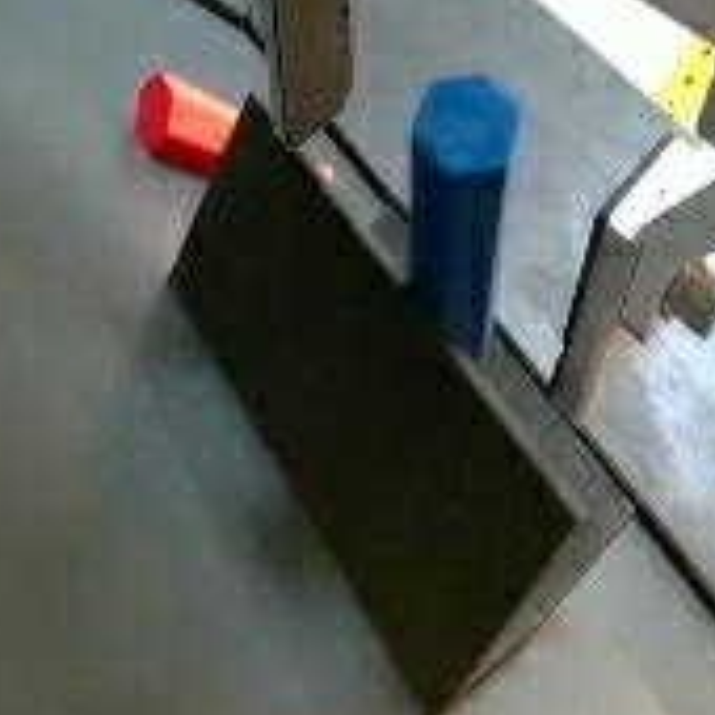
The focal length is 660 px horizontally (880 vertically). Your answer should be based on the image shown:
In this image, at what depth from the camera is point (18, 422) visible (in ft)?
0.417

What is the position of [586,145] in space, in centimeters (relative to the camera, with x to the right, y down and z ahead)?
(15.6, -10.9, 44.1)

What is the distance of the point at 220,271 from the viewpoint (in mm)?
185

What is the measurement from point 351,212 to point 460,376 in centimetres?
4.3

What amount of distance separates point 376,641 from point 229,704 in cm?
4.4

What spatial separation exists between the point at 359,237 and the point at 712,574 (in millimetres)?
259

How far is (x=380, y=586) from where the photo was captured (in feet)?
0.500

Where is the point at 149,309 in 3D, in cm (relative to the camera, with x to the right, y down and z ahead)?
(-5.6, -1.0, 18.1)

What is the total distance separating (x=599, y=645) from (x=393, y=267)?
5.16 inches

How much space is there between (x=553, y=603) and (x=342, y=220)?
4.09 inches

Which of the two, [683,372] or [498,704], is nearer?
[498,704]

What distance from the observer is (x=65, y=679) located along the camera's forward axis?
0.101m

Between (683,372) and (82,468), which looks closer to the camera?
(82,468)

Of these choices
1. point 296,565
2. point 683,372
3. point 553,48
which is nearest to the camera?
point 296,565

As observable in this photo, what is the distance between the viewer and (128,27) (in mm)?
331

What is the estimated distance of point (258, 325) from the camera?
0.579 ft

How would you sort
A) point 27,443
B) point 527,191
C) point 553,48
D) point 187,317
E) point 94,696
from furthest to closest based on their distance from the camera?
1. point 553,48
2. point 527,191
3. point 187,317
4. point 27,443
5. point 94,696

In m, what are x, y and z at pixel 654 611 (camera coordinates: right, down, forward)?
(0.124, 0.080, 0.268)

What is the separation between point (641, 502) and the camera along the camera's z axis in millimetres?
337

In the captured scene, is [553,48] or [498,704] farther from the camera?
[553,48]

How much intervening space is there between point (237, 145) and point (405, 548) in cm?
9.3

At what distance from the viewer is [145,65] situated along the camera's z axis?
312 mm

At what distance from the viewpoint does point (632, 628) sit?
9.59 inches
